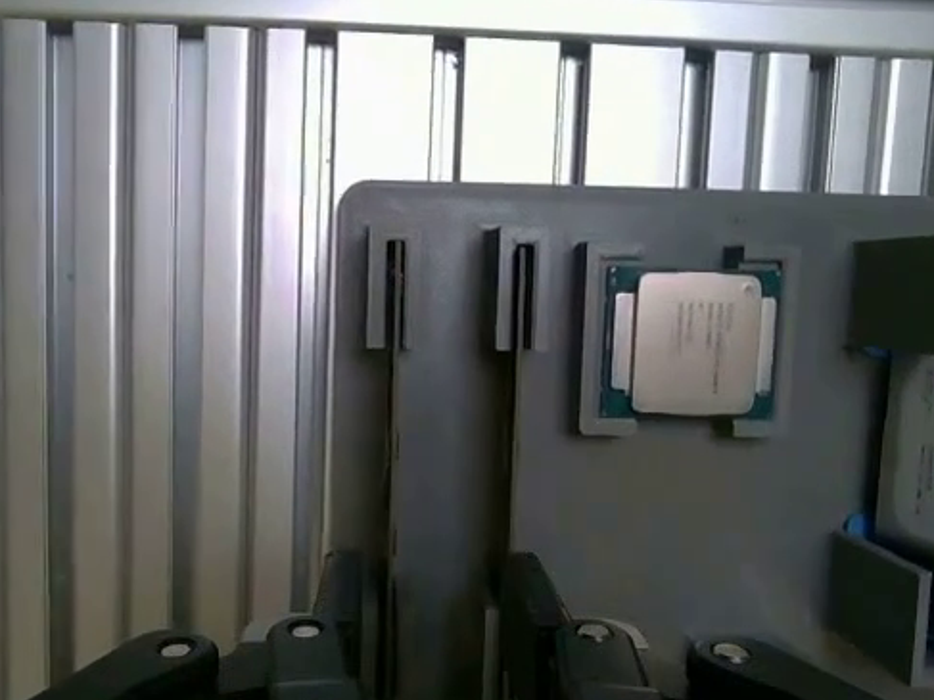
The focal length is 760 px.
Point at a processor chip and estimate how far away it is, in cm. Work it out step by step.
Pixel: (699, 321)
Edges: (696, 273), (696, 415)
Size in pixels = 415 - 273 = 142 px
Physical size ~ 4.2 cm
Depth = focal length * physical size / size in pixels = 760 * 4.2 / 142 = 22.5 cm
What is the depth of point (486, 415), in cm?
23.4
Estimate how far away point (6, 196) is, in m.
0.24
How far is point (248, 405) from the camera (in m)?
0.24
